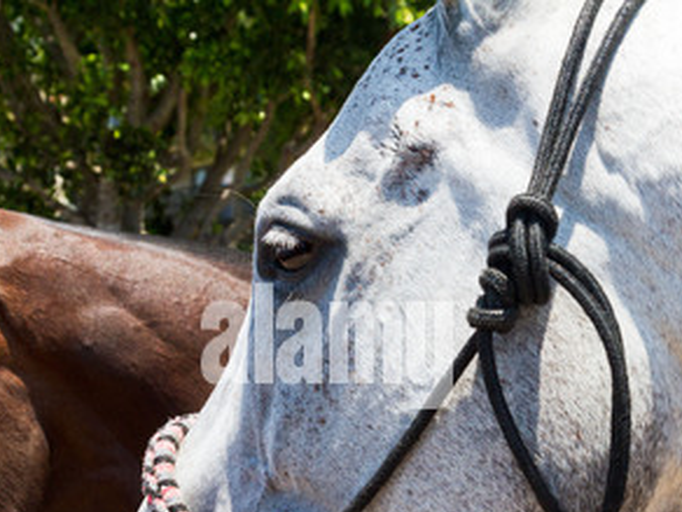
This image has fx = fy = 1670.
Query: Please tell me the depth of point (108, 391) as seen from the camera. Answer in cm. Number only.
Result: 217
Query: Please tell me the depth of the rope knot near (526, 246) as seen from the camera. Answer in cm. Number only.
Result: 134
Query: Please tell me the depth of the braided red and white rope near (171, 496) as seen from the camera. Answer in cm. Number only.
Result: 152
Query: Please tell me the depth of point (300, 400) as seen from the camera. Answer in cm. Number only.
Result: 144
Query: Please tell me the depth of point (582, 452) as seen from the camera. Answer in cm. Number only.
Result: 134
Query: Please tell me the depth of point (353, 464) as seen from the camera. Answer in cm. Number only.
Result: 141
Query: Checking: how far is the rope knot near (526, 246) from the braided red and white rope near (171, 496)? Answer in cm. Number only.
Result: 41
